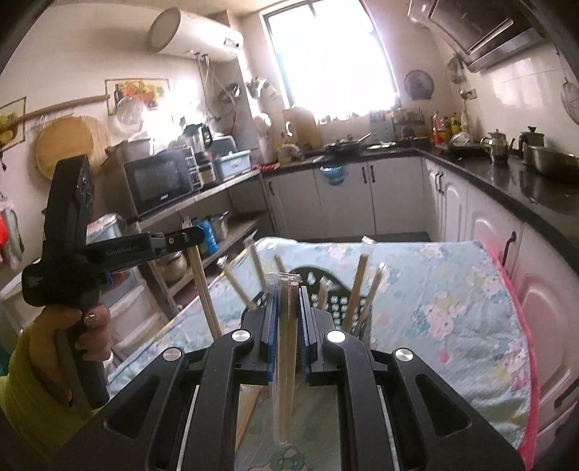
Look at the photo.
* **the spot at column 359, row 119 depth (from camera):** 1.8 m.
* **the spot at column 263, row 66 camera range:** 1.8 m.
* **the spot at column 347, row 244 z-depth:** 0.7 m.
